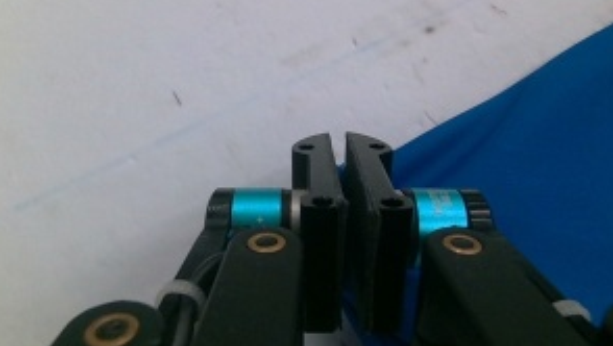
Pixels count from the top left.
Find the depth of the spot at column 436, row 53. Answer: 16.4 centimeters
Which has more distance from the camera: the spot at column 149, row 238 or the blue cloth at column 609, row 151? Answer: the blue cloth at column 609, row 151
Depth check: which is nearer the camera, the spot at column 119, row 190 or the spot at column 222, row 84? Answer: the spot at column 119, row 190
